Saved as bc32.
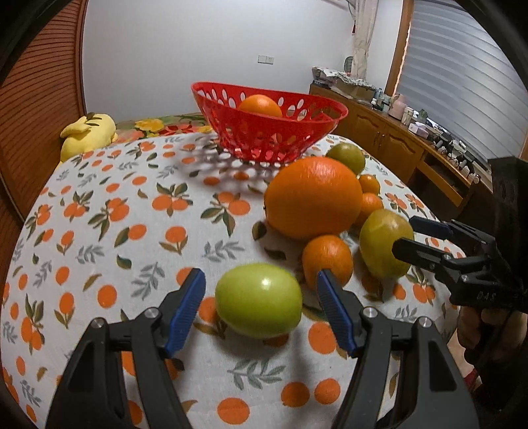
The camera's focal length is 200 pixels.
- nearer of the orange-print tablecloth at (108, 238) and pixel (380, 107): orange-print tablecloth at (108, 238)
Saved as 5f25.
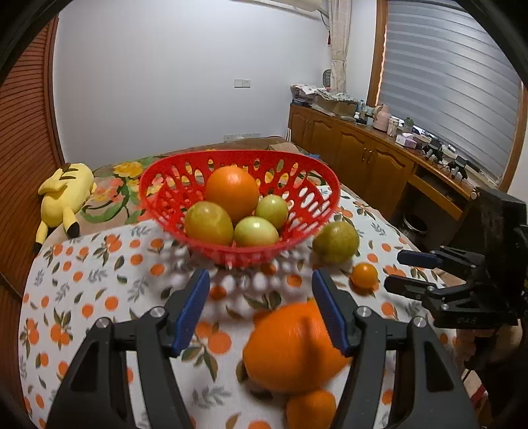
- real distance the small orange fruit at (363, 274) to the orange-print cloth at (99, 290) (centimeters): 35
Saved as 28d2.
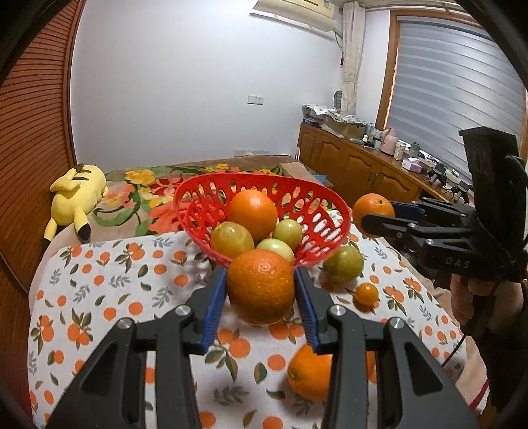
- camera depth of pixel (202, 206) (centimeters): 32
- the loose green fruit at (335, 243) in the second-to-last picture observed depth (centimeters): 24
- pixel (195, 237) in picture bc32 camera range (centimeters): 19
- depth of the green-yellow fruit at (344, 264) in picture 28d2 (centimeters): 27
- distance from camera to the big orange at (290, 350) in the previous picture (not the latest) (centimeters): 12
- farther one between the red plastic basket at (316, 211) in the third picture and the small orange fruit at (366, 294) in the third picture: red plastic basket
